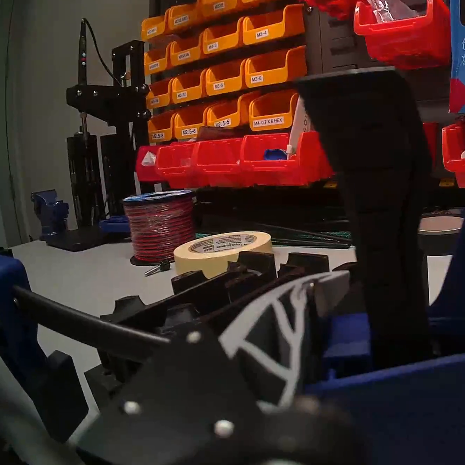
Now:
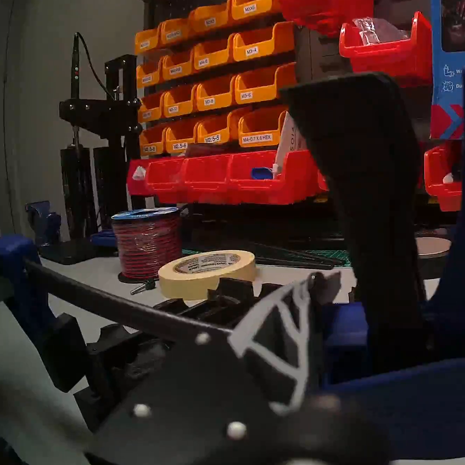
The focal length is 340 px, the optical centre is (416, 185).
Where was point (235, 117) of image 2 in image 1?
[245, 101]
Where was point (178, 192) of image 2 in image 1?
[189, 176]
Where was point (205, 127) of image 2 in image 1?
[215, 111]
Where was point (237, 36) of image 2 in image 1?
[247, 20]
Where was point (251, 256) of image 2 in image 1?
[267, 236]
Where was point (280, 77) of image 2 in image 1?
[290, 59]
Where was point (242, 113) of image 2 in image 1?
[253, 97]
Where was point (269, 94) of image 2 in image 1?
[280, 77]
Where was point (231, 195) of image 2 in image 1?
[245, 177]
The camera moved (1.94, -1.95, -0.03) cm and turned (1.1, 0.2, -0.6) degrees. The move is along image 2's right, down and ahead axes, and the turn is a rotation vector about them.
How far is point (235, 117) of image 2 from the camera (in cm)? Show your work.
Match in image 1: (245, 101)
Lens distortion: too large to triangulate
Depth ≈ 59.0 cm
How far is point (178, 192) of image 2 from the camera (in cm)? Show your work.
Match in image 1: (189, 176)
Lens distortion: too large to triangulate
Depth ≈ 52.1 cm
